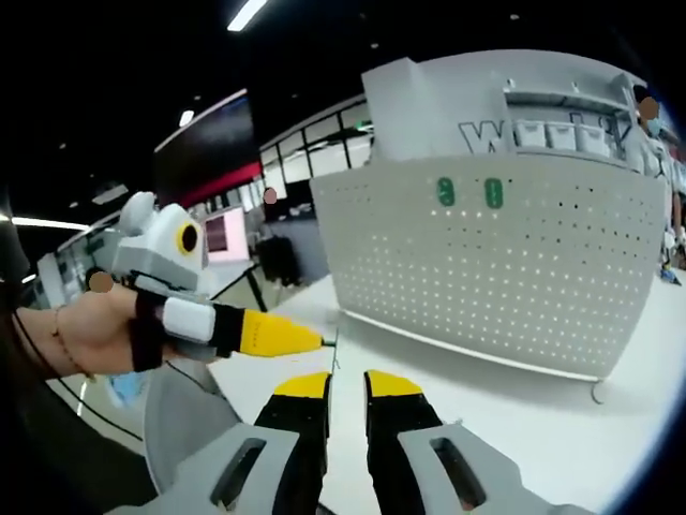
Find which of the point at (306, 163) and the point at (487, 239) lies farther from the camera. Reply in plain English.
=> The point at (306, 163), by depth.
how far away is the point at (230, 147) from the camera in this shot
Reply in plain English.
=> Somewhere near 62.6 cm.
Straight-line distance, the point at (230, 147) to the point at (513, 349)? Reply in plain English.
=> Just about 95.2 cm.
Please report the distance between the lens and the point at (526, 245). Reply in plain English.
=> Its depth is about 25.2 cm.
Which is at less depth: the point at (215, 381) or the point at (293, 148)? Reply in plain English.
=> The point at (215, 381) is in front.
I need to know if the point at (513, 349) is closer than 13 cm to the camera.
=> no
